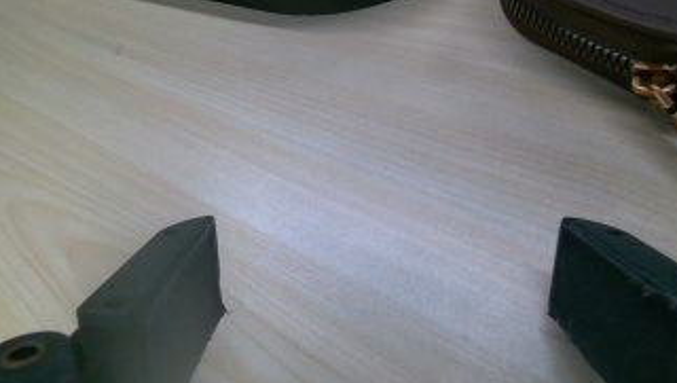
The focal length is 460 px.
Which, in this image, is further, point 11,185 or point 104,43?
point 104,43

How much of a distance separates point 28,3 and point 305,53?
188mm

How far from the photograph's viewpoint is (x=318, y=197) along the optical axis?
14.2 centimetres

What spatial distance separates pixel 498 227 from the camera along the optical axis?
0.12m

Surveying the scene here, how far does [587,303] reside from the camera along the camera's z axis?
3.08 inches

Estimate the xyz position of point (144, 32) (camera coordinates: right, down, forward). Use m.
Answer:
(-0.088, -0.072, 0.212)

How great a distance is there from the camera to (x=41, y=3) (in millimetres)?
255

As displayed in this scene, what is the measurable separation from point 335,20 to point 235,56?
0.04 m

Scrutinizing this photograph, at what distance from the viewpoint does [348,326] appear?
0.391 feet

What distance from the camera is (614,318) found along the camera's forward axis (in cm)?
7.1

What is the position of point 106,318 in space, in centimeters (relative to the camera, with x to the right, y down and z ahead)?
(-3.1, 1.7, 6.1)

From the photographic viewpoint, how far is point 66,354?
0.193ft

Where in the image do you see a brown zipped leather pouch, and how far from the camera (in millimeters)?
(639, 3), 112 millimeters

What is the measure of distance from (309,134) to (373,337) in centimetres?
7.1

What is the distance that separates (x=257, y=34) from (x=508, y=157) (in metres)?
0.11

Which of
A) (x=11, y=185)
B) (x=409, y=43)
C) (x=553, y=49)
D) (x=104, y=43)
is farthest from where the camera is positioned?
(x=104, y=43)

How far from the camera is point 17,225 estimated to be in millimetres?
175

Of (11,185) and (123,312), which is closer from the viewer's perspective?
(123,312)
